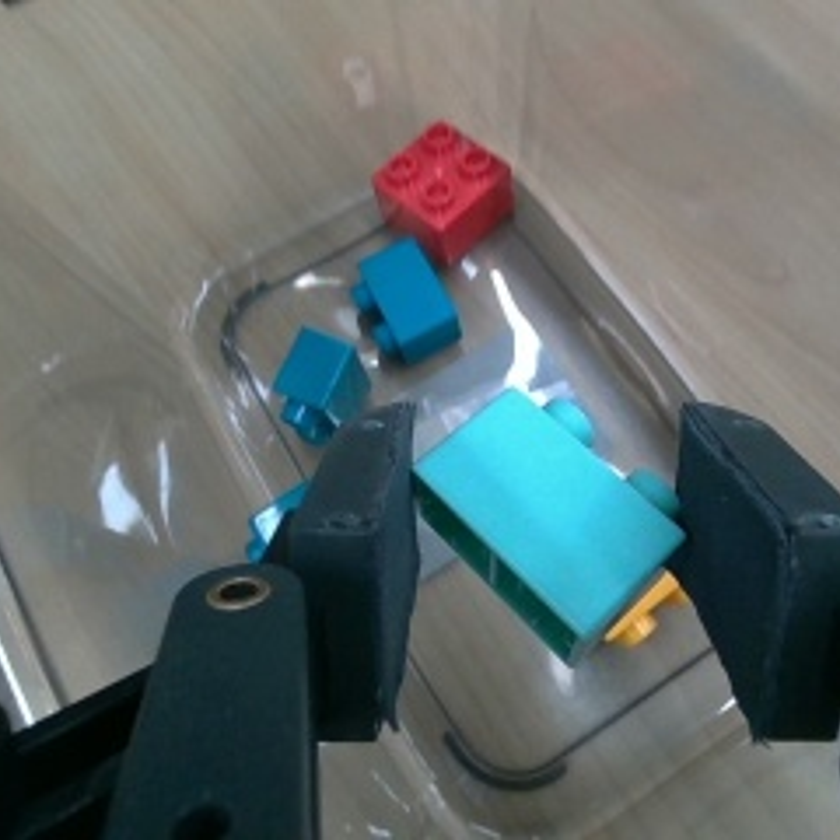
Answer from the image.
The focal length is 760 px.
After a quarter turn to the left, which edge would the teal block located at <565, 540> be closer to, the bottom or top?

top

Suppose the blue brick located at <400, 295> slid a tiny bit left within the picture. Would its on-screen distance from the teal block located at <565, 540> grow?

yes

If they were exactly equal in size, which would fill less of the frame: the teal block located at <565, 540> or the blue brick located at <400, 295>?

the blue brick

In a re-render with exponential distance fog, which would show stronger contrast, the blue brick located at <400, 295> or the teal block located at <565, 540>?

the teal block

